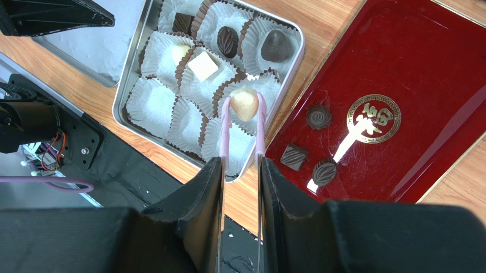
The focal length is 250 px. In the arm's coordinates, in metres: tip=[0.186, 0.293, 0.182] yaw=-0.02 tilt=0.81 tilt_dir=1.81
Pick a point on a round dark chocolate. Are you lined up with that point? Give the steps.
Round dark chocolate: at (319, 116)
Spot straight below the gripper: (273, 136)
Gap right in the picture ≈ 0.053 m
Gap up in the picture ≈ 0.025 m
Picture right, in the arm's axes = (cos(yaw), sin(yaw)) = (cos(-0.02), sin(-0.02)) = (1.000, -0.020)
Picture up, in the arm's axes = (-sin(yaw), cos(yaw)) = (0.020, 1.000)
Move = gap right * picture right + gap up * picture up = 0.053 * (1.000, -0.020) + 0.025 * (0.020, 1.000) = (0.053, 0.024) m
Target = tip + move = (0.186, 0.293) + (0.053, 0.024) = (0.239, 0.317) m
Distance to move = sqrt(0.053^2 + 0.024^2) = 0.058 m
Lined up (within 0.02 m)? 0.058 >= 0.02, so no
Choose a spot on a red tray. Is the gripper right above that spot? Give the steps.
Red tray: at (405, 63)
Spot straight below the gripper: (273, 136)
Gap right in the picture ≈ 0.139 m
Gap up in the picture ≈ 0.082 m
Picture right, in the arm's axes = (cos(yaw), sin(yaw)) = (cos(-0.02), sin(-0.02)) = (1.000, -0.020)
Picture up, in the arm's axes = (-sin(yaw), cos(yaw)) = (0.020, 1.000)
Move = gap right * picture right + gap up * picture up = 0.139 * (1.000, -0.020) + 0.082 * (0.020, 1.000) = (0.141, 0.079) m
Target = tip + move = (0.186, 0.293) + (0.141, 0.079) = (0.327, 0.372) m
Distance to move = sqrt(0.141^2 + 0.079^2) = 0.162 m
Lined up (within 0.02 m)? 0.162 >= 0.02, so no
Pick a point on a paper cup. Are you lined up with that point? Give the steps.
Paper cup: at (150, 101)
Spot straight below the gripper: (273, 136)
Gap right in the picture ≈ -0.172 m
Gap up in the picture ≈ 0.045 m
Picture right, in the arm's axes = (cos(yaw), sin(yaw)) = (cos(-0.02), sin(-0.02)) = (1.000, -0.020)
Picture up, in the arm's axes = (-sin(yaw), cos(yaw)) = (0.020, 1.000)
Move = gap right * picture right + gap up * picture up = -0.172 * (1.000, -0.020) + 0.045 * (0.020, 1.000) = (-0.171, 0.048) m
Target = tip + move = (0.186, 0.293) + (-0.171, 0.048) = (0.015, 0.341) m
Distance to move = sqrt((-0.171)^2 + 0.048^2) = 0.178 m
Lined up (within 0.02 m)? 0.178 >= 0.02, so no
